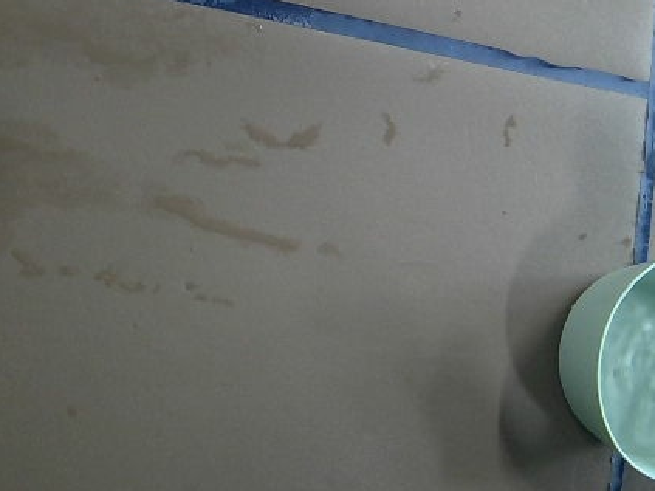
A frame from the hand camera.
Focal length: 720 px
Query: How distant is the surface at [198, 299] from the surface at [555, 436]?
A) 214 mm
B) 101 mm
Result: A
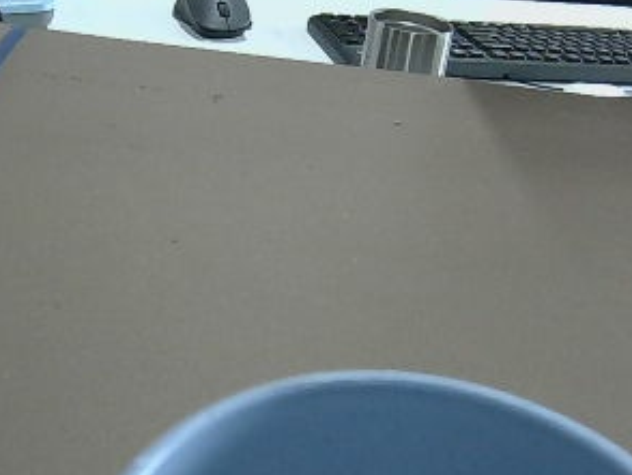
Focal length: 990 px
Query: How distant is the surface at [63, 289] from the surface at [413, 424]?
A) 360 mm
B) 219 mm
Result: B
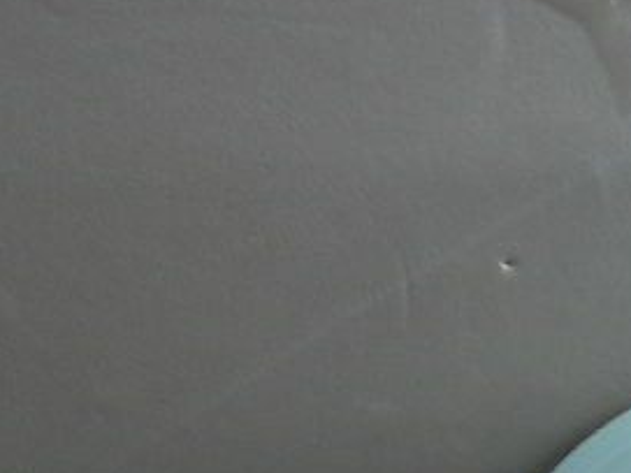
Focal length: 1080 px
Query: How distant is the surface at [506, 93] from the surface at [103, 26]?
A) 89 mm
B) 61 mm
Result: B
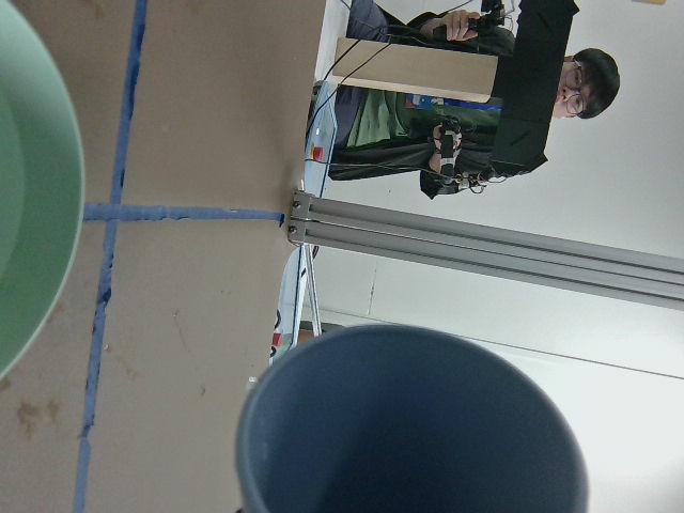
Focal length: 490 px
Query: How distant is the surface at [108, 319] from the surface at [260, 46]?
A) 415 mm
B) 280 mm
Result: B
